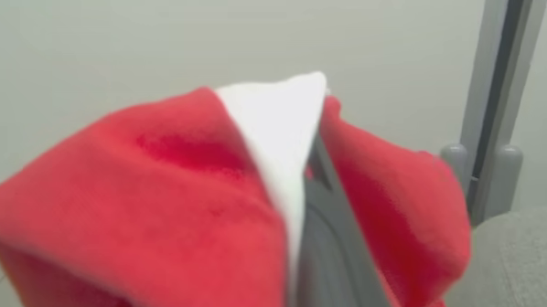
The surface at <262, 29> appears at a camera distance of 60.6 cm.
The depth of the surface at <203, 58> is 63.6 cm.
By my estimate, the surface at <79, 0> is 60.9 cm from the camera.
